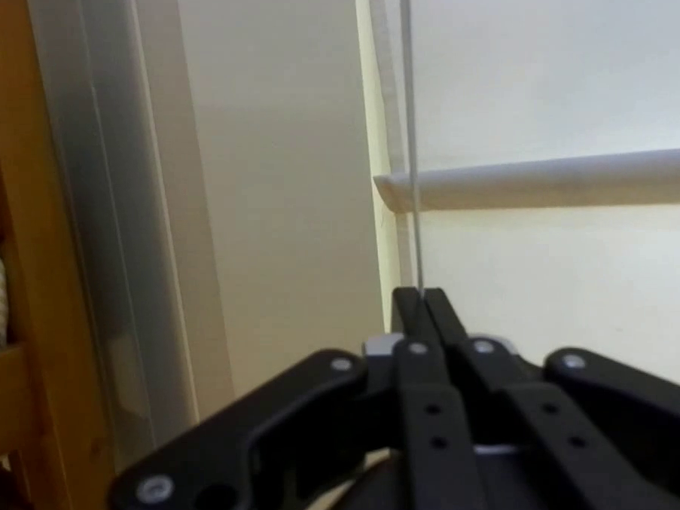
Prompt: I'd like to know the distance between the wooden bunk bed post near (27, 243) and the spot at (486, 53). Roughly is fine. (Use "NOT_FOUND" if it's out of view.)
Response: roughly 327 millimetres

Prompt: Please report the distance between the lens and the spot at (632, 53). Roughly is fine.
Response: roughly 214 millimetres

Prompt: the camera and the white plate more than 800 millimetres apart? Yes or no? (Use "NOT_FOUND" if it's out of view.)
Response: NOT_FOUND

